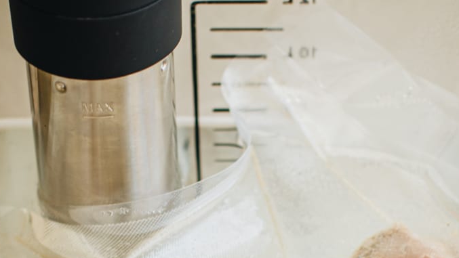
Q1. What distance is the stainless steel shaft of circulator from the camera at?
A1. 68.2 cm

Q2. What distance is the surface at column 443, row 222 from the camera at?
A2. 70.7 cm

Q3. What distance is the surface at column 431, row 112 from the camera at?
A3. 73.7 cm

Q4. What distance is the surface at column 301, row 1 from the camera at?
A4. 73.0 cm

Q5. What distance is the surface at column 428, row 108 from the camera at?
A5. 73.7 cm

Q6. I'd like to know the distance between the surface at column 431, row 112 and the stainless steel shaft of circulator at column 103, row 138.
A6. 15.1 cm

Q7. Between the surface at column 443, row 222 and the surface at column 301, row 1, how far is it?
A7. 11.5 cm

